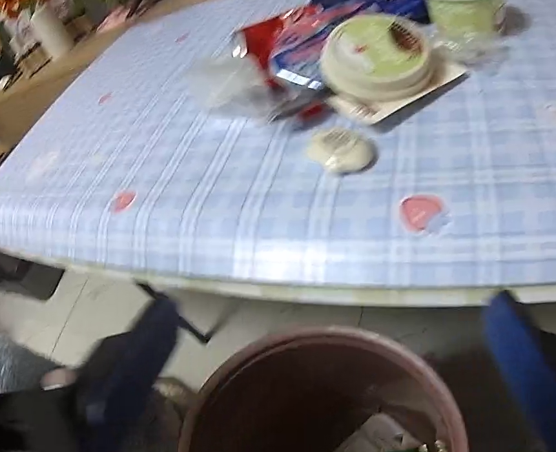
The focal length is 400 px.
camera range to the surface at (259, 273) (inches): 10.2
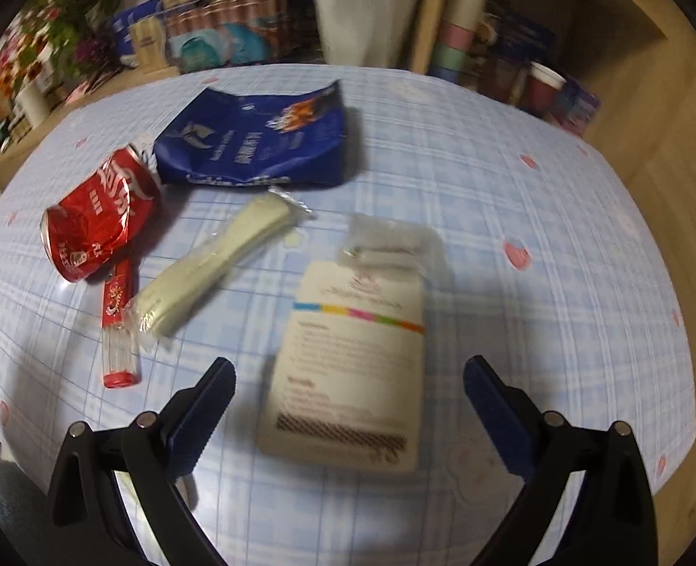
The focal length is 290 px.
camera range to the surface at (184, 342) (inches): 5.5
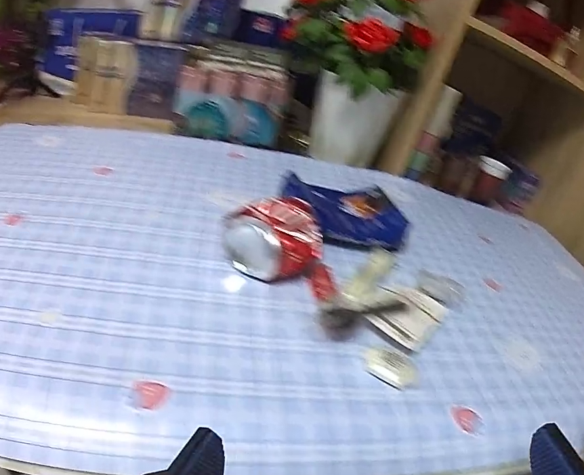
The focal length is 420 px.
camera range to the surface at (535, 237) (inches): 30.9
